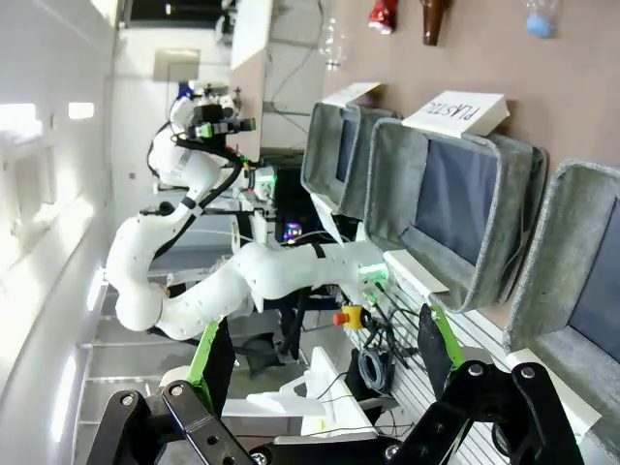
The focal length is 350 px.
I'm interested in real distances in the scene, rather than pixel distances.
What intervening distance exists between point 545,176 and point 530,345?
21.0 cm

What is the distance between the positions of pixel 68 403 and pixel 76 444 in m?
0.418

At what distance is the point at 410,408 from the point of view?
0.699m

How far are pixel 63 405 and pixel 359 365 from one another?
8.701 ft

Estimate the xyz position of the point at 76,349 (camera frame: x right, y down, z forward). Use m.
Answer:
(-2.136, 0.991, 2.717)

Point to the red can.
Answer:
[380,15]

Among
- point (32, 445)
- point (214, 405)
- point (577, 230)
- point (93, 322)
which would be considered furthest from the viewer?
point (93, 322)

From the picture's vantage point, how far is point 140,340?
121.42 inches

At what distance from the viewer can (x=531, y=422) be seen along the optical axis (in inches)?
2.80

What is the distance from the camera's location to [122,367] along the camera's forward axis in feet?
8.943

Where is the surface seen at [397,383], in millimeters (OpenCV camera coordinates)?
(213, 320, 748)

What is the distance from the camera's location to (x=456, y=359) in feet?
0.341

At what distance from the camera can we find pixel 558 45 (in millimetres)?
308

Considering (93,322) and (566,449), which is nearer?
(566,449)

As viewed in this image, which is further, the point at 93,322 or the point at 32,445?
the point at 93,322

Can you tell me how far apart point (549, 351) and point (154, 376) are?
10.034 feet

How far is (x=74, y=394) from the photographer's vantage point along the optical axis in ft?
7.588

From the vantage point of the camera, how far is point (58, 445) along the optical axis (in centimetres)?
183.4
